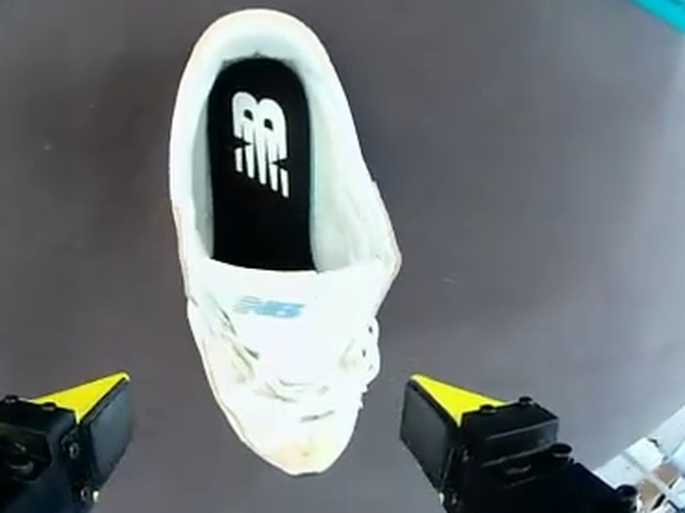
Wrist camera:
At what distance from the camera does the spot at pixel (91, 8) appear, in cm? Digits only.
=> 19.1
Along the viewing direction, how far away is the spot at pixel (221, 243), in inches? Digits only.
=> 8.5
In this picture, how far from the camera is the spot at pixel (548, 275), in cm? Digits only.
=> 32.7
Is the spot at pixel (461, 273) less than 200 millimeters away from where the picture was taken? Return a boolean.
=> False
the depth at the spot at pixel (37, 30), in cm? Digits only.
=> 18.2
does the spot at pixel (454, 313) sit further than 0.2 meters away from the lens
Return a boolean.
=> True
